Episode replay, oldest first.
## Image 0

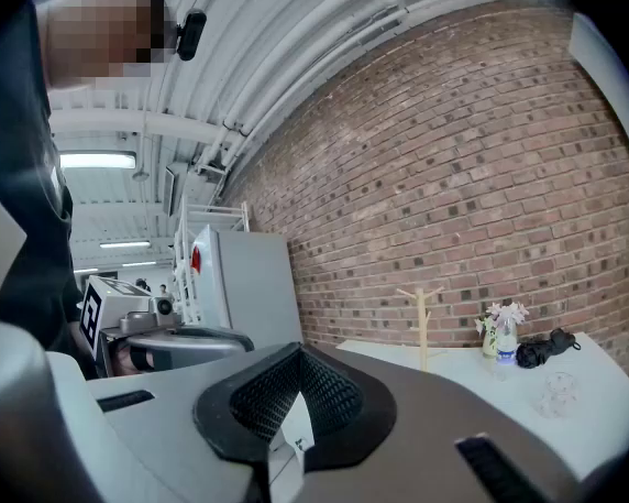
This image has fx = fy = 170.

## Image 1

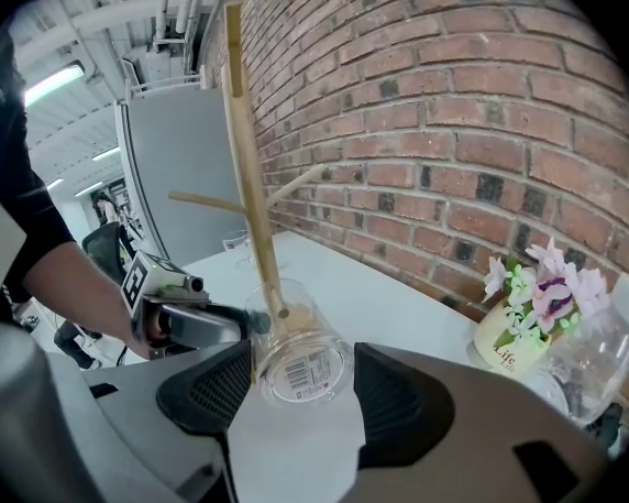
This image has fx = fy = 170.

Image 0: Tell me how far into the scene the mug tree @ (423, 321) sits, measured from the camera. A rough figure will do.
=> Its depth is about 17 in.
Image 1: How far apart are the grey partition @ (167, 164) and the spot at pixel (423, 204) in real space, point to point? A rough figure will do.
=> Roughly 38 in.
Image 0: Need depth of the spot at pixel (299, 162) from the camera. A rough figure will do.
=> Roughly 47 in.
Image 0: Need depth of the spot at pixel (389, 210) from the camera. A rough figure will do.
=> Maybe 31 in.
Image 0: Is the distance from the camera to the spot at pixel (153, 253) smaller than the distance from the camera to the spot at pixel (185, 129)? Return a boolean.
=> False
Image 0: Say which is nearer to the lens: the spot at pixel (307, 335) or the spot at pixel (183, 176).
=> The spot at pixel (307, 335) is in front.
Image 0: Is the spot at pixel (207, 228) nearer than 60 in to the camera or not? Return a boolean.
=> True
